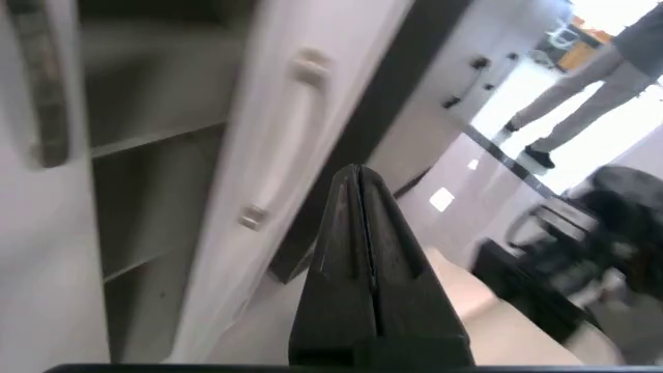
closer to camera: the spot at pixel (x=427, y=17) or the spot at pixel (x=543, y=317)?
Answer: spot at pixel (x=543, y=317)
If I'm looking through this camera, how far away is the spot at pixel (x=536, y=333)? I need it in centimeters.
Answer: 27.7
Find out if the spot at pixel (x=554, y=275) is farther than 50 centimetres from the camera
Yes or no?
Answer: no
Could you tell me how far apart the spot at pixel (x=560, y=280) and the spot at pixel (x=536, y=333) really are? I need it in centimeters.
Answer: 6.5
Estimate how far from the lens the spot at pixel (x=567, y=260) is. I need it in centimeters.
Answer: 31.5
Say the depth of the spot at pixel (x=453, y=280). I need it in centimeters.
Answer: 32.7
How much distance lies between the spot at pixel (x=554, y=275) and the spot at pixel (x=427, y=17), point to point? I need it in centimeters.
Answer: 32.7
